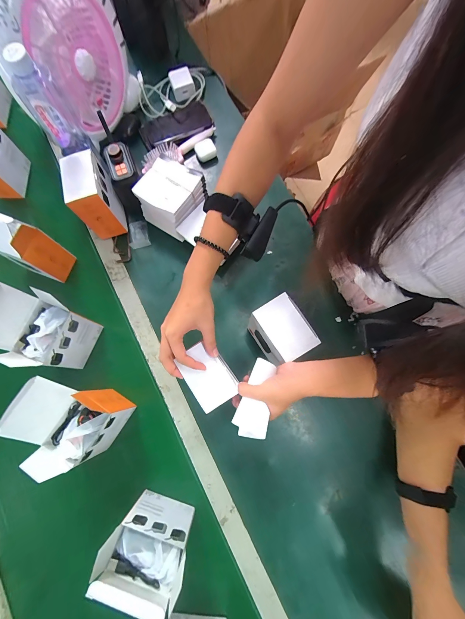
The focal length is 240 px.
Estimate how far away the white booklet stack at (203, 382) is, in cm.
37.2
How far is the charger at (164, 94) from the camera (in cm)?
57.6
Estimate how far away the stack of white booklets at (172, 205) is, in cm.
50.4
